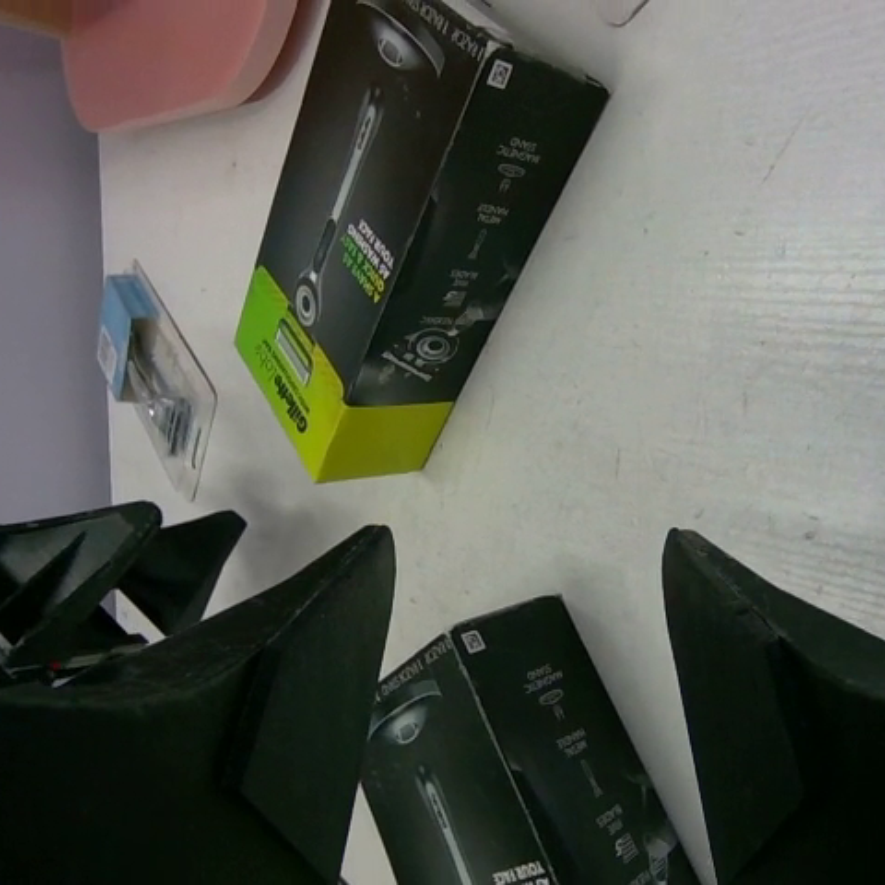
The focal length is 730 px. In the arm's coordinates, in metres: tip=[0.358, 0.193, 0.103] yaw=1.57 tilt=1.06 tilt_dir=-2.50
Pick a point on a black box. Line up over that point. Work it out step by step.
Black box: at (502, 775)
Where the gripper would land: (759, 482)
Offset right in the image: about -0.054 m
Offset up in the image: about -0.093 m
Image right, in the arm's axes = (cos(yaw), sin(yaw)) = (cos(1.57), sin(1.57)) = (0.001, 1.000)
Image up, in the arm's axes = (-sin(yaw), cos(yaw)) = (-1.000, 0.001)
Move = offset right * image right + offset up * image up = -0.054 * (0.001, 1.000) + (-0.093) * (-1.000, 0.001) = (0.093, -0.054) m
Goal = tip + move = (0.358, 0.193) + (0.093, -0.054) = (0.451, 0.139) m
Distance to move = sqrt(0.093^2 + (-0.054)^2) = 0.108 m
Lined up to begin with (within 0.02 m)? 0.108 >= 0.02, so no
